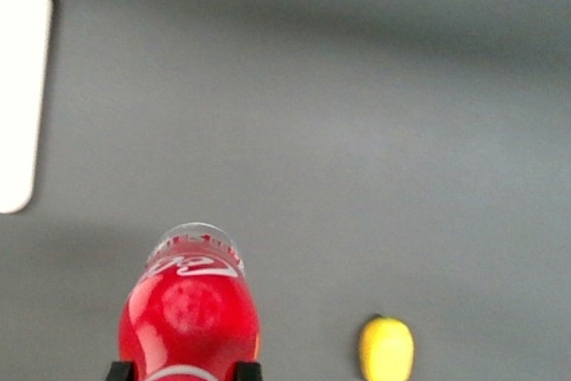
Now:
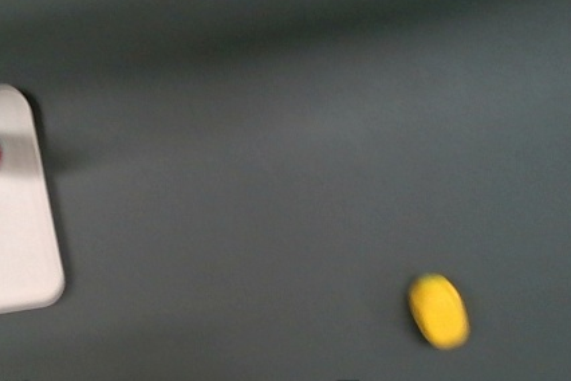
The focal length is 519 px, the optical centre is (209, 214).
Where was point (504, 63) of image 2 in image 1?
[546, 138]
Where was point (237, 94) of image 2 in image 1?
[274, 70]
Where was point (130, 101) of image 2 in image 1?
[161, 35]
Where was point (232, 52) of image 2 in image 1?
[285, 24]
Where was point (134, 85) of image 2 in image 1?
[171, 19]
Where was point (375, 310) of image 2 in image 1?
[327, 330]
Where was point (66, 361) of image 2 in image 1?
[6, 275]
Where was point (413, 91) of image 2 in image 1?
[448, 133]
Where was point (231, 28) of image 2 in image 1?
out of view
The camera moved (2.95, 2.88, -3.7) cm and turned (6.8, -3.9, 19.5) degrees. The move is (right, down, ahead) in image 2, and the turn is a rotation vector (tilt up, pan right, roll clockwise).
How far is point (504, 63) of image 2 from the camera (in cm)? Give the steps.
Match in image 1: (546, 138)
Lens distortion: small
With the camera's turn undone = (546, 138) rotated by (-6.8, 3.9, -19.5) degrees = (553, 81)
Parallax in x = 553 − 504 = 49 px
Pixels from centre = 553 − 209 = 344 px
Depth = (focal length × move right − pixels from centre × move ahead) / parallax = (519 × 2.95 − 344 × (-3.7)) / 49 = (1531.05 − (-1272.8)) / 49 = 2803.85 / 49 = 57.2 cm
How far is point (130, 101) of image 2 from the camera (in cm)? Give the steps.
Match in image 1: (161, 35)
Lens distortion: small
With the camera's turn undone = (161, 35) rotated by (-6.8, 3.9, -19.5) degrees = (152, 121)
Parallax in x = 152 − 130 = 22 px
Pixels from centre = 152 − 209 = -57 px
Depth = (focal length × move right − pixels from centre × move ahead) / parallax = (519 × 2.95 − (-57) × (-3.7)) / 22 = (1531.05 − 210.9) / 22 = 1320.15 / 22 = 60.0 cm
